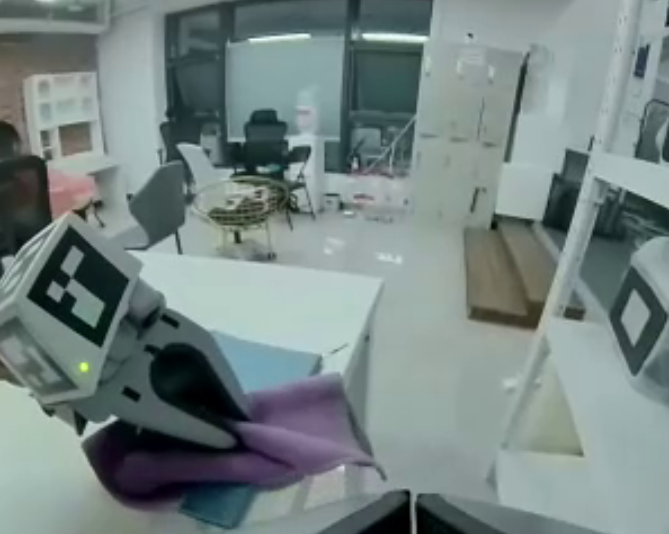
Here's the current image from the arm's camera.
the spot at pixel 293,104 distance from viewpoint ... 4.1 m
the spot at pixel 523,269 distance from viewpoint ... 2.2 m
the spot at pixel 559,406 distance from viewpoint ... 0.8 m
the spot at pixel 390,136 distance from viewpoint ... 3.9 m
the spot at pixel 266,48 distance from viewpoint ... 4.0 m
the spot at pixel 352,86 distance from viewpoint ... 3.9 m
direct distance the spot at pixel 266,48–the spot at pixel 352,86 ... 1.2 m
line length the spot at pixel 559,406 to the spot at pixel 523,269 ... 1.5 m
